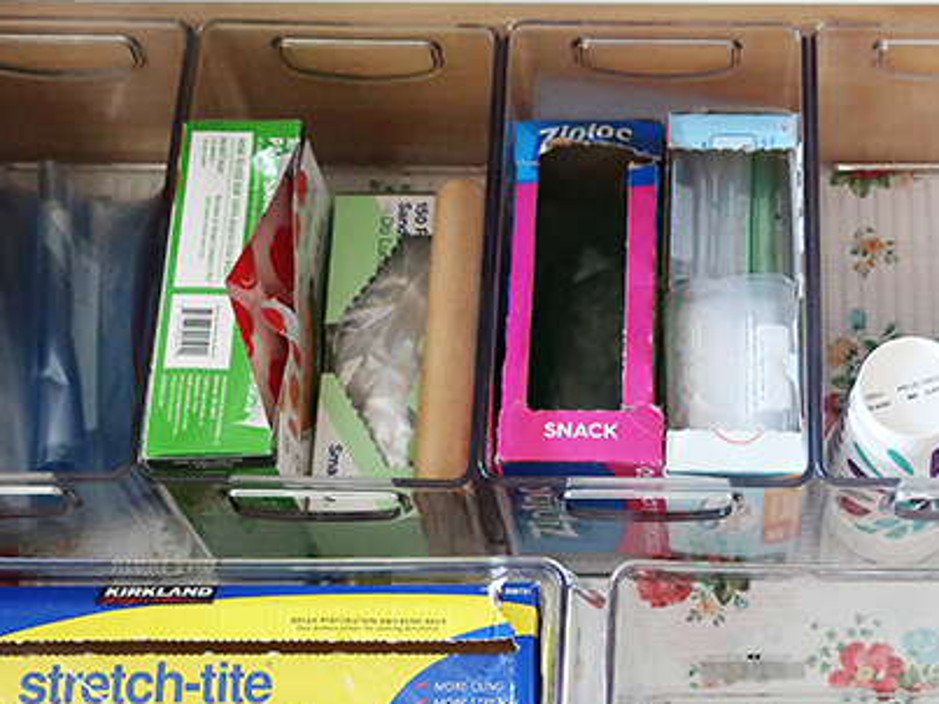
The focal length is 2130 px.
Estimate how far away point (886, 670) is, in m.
0.905
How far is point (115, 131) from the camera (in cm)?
96.3
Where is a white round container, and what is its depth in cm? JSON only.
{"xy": [900, 446], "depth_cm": 83.2}
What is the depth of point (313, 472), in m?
0.866
